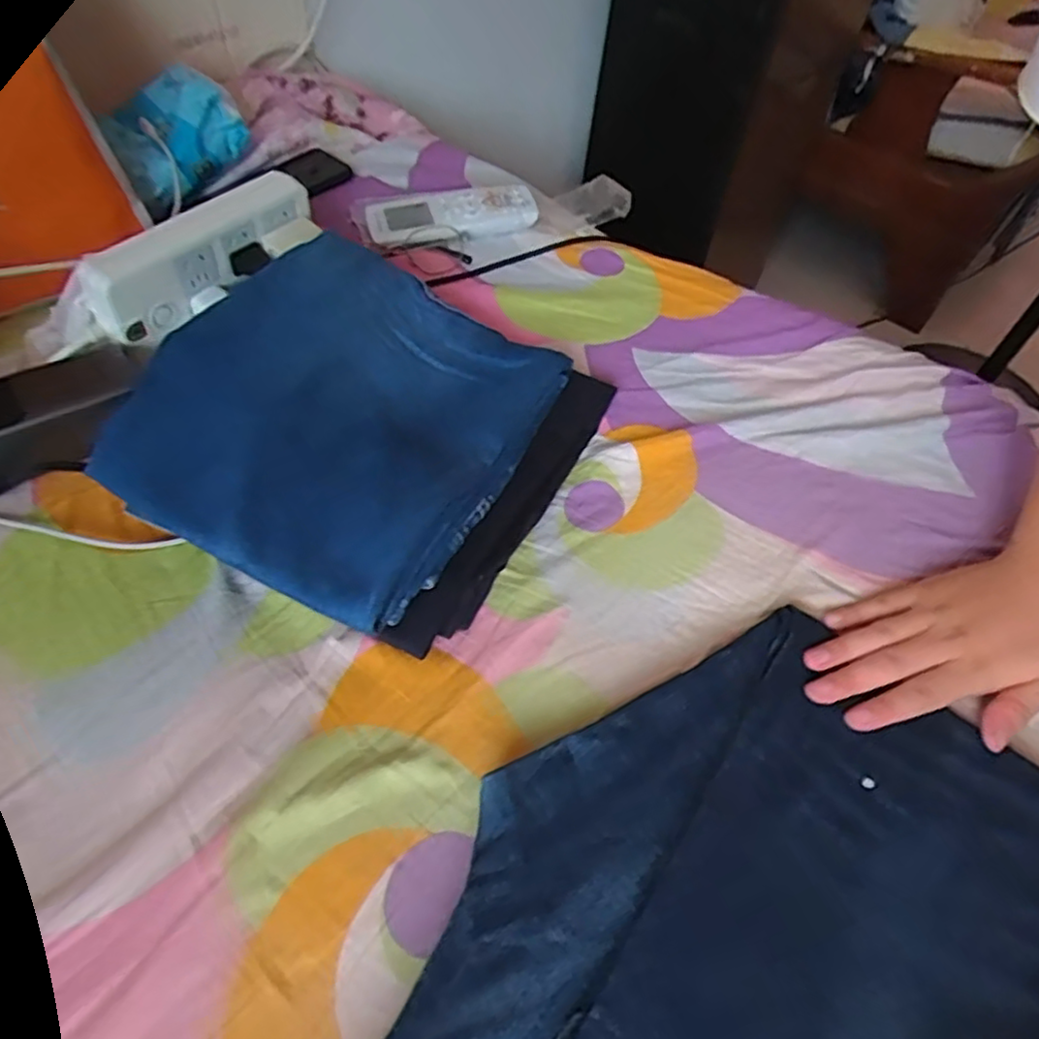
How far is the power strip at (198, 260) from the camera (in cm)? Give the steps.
Opposite edges: (81, 302), (309, 197)
Real size across the line of sight ≈ 19.4 cm
Size in the image = √((309 - 81)² + (302 - 197)²) = 251 px
Focal length ≈ 680 px
Distance = focal length × real size / size in the image = 680 × 19.4 / 251 = 52.6 cm
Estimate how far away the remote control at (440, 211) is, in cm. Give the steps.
Opposite edges: (365, 226), (537, 205)
Real size across the line of sight ≈ 16.5 cm
Size in the image = √((537 - 365)² + (226 - 205)²) = 173 px
Distance = focal length × real size / size in the image = 680 × 16.5 / 173 = 64.9 cm
